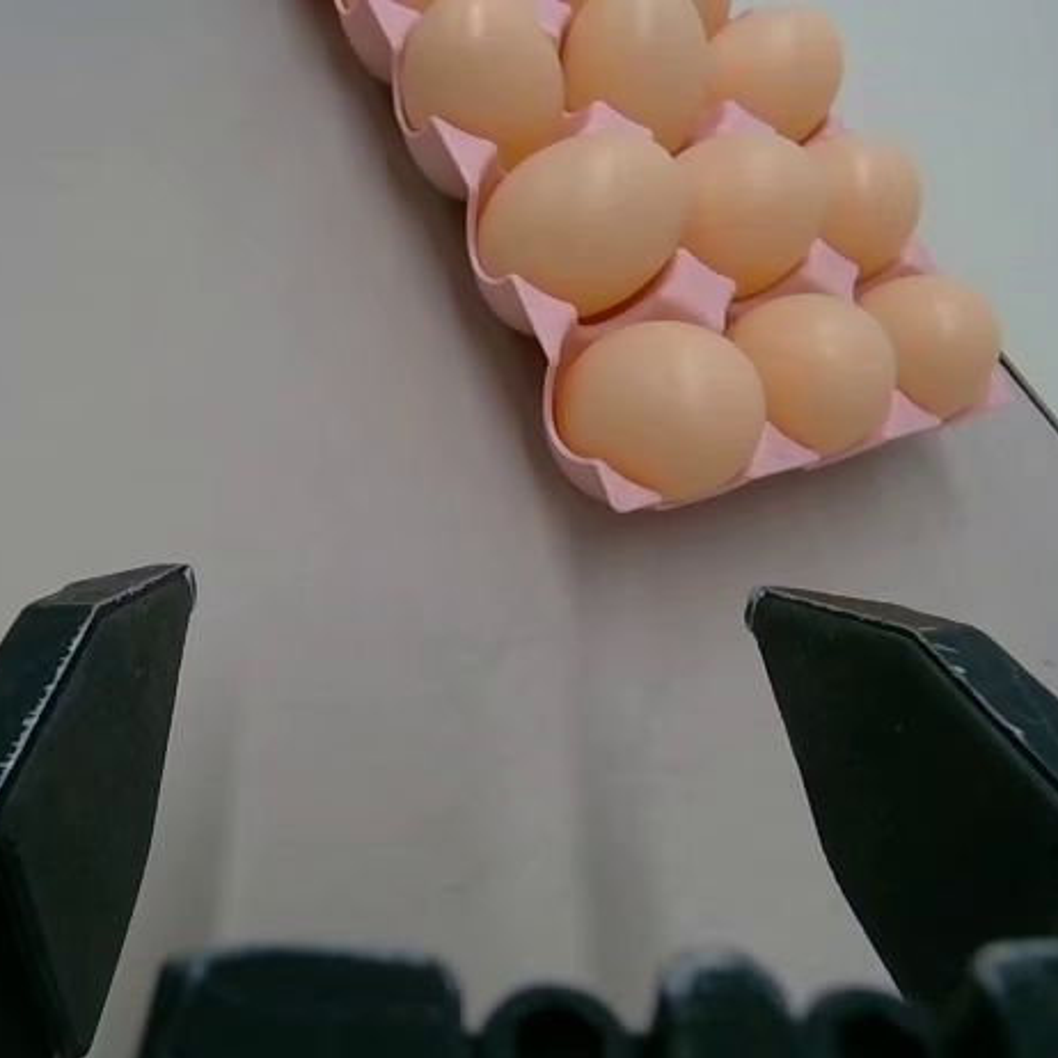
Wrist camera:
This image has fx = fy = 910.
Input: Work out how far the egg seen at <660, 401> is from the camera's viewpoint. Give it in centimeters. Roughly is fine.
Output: Around 18 centimeters
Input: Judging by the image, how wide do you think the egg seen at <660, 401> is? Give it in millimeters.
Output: Around 40 millimeters
